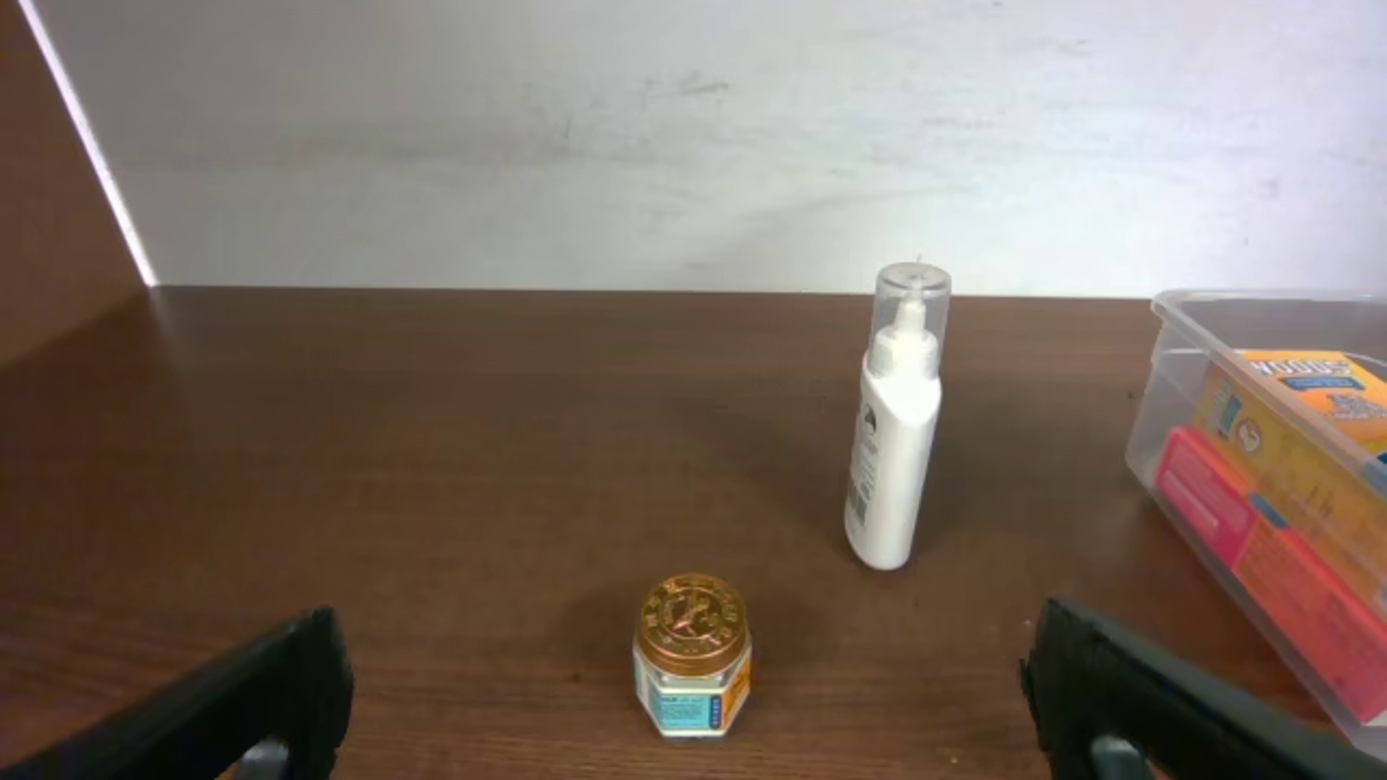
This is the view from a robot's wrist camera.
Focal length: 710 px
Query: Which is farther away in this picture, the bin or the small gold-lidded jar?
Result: bin
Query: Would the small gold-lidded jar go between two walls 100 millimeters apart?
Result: Yes.
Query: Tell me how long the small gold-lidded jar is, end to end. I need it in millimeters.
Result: 60
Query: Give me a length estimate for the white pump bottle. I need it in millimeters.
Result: 145
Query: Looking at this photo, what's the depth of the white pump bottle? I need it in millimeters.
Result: 297
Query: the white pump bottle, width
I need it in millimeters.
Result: 34
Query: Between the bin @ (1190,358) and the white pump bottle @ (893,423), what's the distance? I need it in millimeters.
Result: 182
